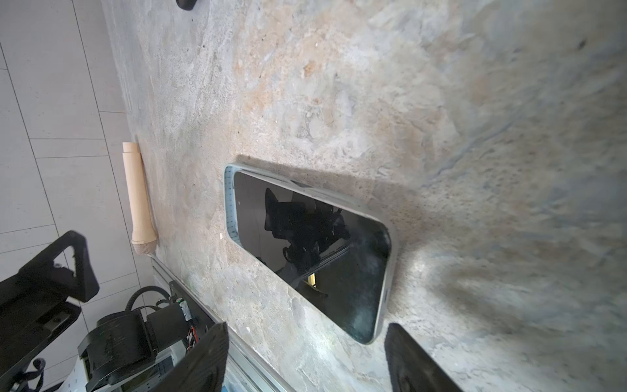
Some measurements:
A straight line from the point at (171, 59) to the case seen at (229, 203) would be 20 cm long.
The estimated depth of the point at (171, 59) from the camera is 27 cm.
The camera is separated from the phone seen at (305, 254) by 14 cm.
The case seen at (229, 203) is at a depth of 22 cm.
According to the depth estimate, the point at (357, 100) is 12 cm from the camera.
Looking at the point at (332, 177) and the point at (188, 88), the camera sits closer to the point at (332, 177).
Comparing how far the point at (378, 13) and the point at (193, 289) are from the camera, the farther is the point at (193, 289).
